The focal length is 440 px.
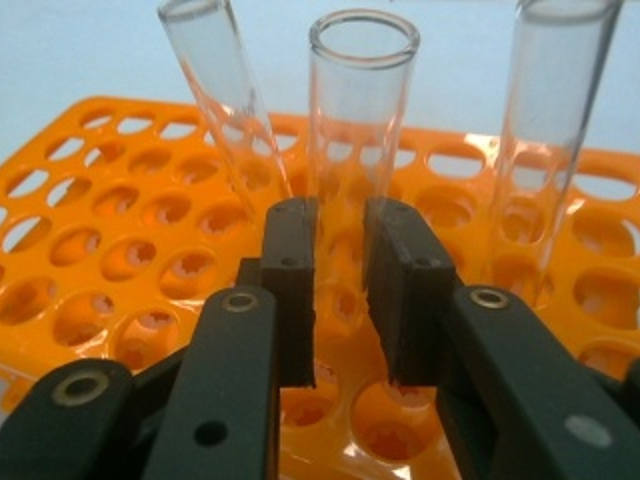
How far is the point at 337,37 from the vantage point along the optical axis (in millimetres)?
71

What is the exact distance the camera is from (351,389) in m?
0.10

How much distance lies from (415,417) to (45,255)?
0.409ft

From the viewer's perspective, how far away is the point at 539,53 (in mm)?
74

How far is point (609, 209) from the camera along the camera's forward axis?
0.13 metres

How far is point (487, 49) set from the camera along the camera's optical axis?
0.948 ft

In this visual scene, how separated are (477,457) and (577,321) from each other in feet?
0.18

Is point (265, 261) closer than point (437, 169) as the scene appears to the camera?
Yes

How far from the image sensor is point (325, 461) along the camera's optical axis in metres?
0.09

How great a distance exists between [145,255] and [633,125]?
241mm

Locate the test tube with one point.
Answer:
[363, 111]

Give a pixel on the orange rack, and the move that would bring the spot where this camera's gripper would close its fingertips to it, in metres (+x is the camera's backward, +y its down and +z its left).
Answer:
(95, 241), offset (-0.034, -0.006, 0.083)

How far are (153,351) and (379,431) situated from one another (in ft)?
0.19

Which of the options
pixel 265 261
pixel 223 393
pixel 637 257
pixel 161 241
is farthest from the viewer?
pixel 161 241

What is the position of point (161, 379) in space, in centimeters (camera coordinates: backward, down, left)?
(-6.8, 2.2, 2.5)

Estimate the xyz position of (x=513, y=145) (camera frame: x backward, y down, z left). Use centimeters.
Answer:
(-9.3, -2.0, -4.1)

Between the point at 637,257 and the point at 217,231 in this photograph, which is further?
the point at 217,231

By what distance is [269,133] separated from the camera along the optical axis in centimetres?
11.1

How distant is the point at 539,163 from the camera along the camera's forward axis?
0.09 meters
